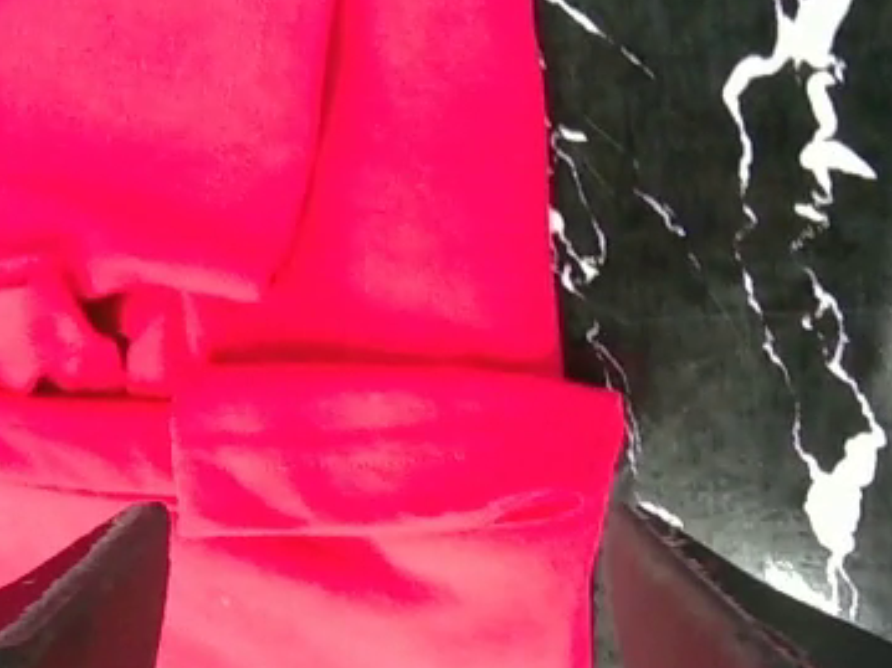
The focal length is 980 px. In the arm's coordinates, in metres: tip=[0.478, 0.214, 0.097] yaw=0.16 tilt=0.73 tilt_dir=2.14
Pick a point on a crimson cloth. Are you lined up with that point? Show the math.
Crimson cloth: pixel (145, 105)
Going straight down, the gripper lands at: (482, 440)
Gap right in the picture ≈ -0.081 m
Gap up in the picture ≈ 0.070 m
Picture right, in the arm's axes = (cos(yaw), sin(yaw)) = (cos(0.16), sin(0.16)) = (0.987, 0.159)
Picture up, in the arm's axes = (-sin(yaw), cos(yaw)) = (-0.159, 0.987)
Move = gap right · picture right + gap up · picture up = -0.081 · (0.987, 0.159) + 0.070 · (-0.159, 0.987) = (-0.091, 0.056) m
New position = tip + move = (0.478, 0.214) + (-0.091, 0.056) = (0.387, 0.270) m
Distance to move = √((-0.091)² + 0.056²) = 0.107 m
Lined up (within 0.02 m)? 0.107 ≥ 0.02, so no
